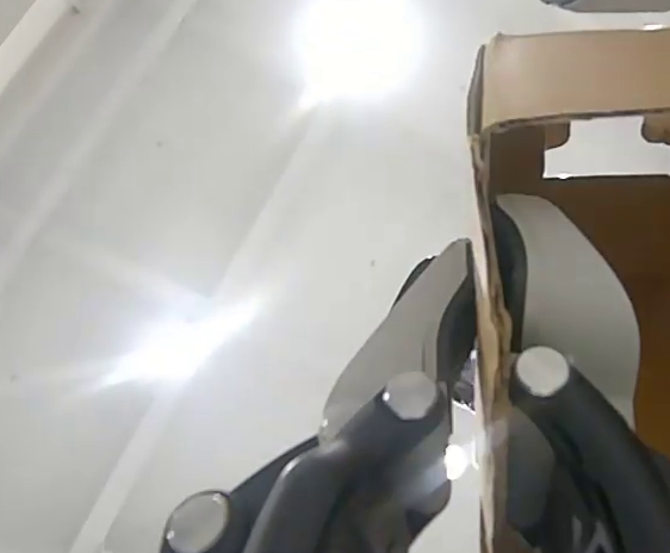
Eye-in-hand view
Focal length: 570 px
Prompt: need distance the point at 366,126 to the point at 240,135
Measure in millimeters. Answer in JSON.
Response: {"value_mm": 847}

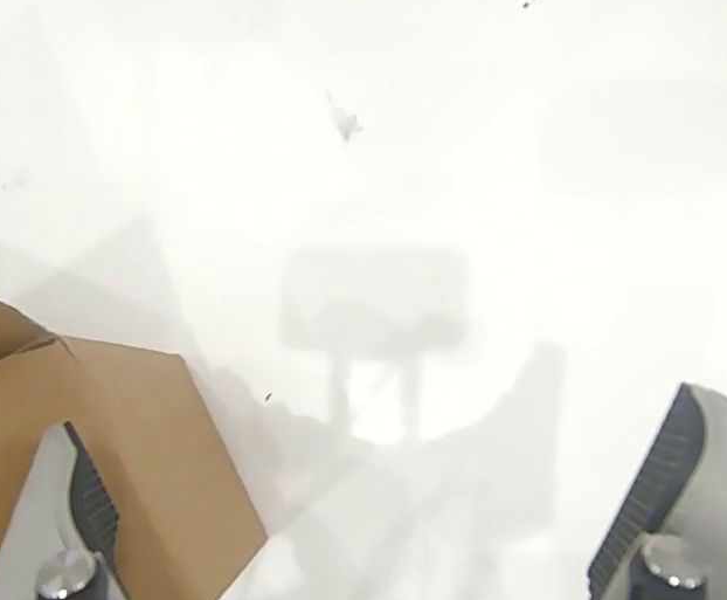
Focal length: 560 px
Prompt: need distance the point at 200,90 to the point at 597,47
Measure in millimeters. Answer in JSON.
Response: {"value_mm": 147}

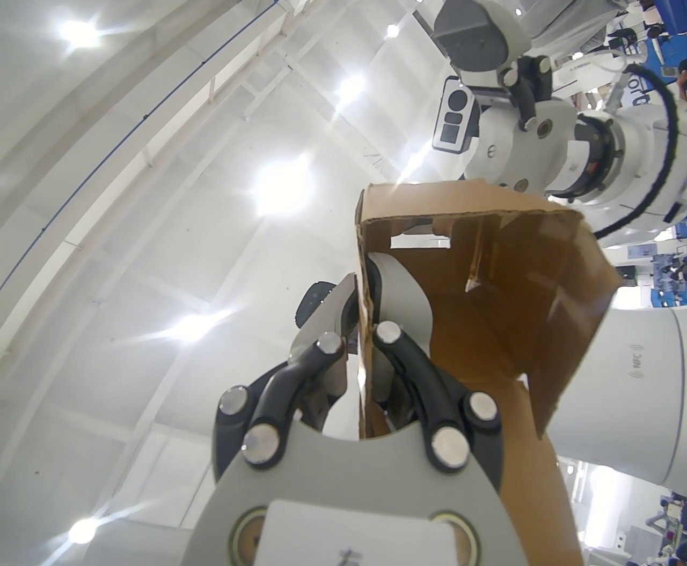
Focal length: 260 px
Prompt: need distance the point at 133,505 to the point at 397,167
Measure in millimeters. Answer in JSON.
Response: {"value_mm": 6452}

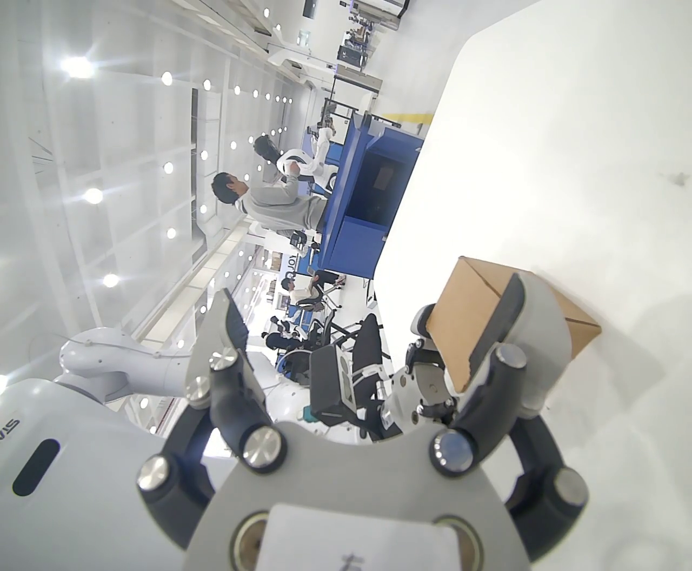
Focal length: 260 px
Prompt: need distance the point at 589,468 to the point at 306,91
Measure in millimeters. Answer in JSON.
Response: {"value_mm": 7270}

